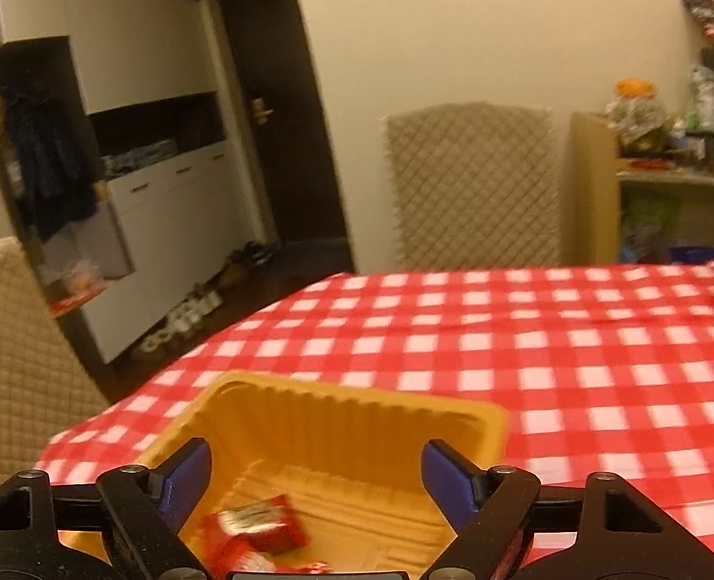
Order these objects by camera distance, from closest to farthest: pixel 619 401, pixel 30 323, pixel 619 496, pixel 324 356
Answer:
pixel 619 496, pixel 619 401, pixel 324 356, pixel 30 323

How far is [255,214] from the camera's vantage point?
3.247 m

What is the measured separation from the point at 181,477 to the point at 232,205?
10.188ft

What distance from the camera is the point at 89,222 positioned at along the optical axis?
2.012 metres

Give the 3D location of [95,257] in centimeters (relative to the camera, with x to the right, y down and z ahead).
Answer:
(-132.4, -19.4, 207.3)

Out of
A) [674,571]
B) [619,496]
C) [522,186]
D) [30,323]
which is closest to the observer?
[674,571]

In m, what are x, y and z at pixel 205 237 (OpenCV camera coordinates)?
(-0.939, -0.343, 2.756)

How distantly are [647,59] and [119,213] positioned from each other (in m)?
2.299

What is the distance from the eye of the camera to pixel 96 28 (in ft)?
5.958

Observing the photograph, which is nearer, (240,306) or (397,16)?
(397,16)

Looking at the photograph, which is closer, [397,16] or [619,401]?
[619,401]

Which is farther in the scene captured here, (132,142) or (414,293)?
(132,142)

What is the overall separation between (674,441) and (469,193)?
3.003 feet

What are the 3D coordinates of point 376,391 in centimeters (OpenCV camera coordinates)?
(1.3, 6.6, 29.4)

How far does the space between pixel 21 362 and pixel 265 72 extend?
9.028ft

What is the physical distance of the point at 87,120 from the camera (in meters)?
1.823

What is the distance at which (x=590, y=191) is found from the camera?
1.081m

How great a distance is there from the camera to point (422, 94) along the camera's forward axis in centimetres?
126.2

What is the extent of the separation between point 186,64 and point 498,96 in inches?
86.67

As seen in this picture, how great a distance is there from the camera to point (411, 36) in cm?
119.4

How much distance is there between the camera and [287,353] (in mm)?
485

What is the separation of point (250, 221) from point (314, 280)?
0.869 m

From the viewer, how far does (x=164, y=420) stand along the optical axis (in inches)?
15.87
